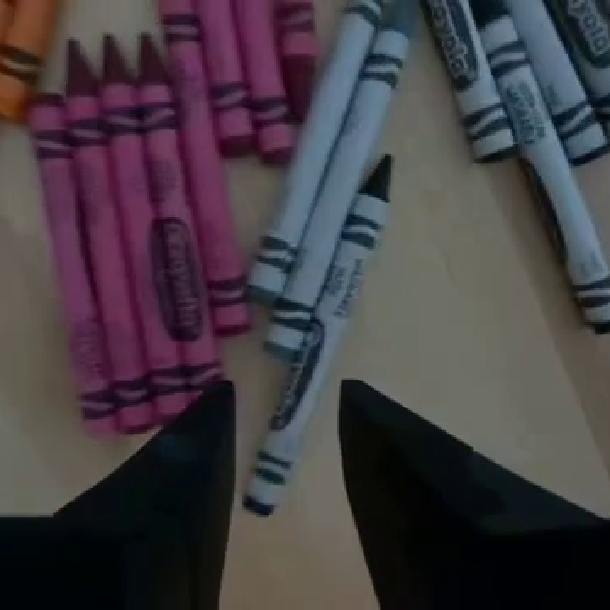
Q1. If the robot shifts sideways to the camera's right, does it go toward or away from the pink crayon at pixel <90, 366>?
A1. Away from.

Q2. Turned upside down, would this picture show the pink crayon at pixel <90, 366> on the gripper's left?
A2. No.

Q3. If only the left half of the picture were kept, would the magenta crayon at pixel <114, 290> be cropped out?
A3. No.

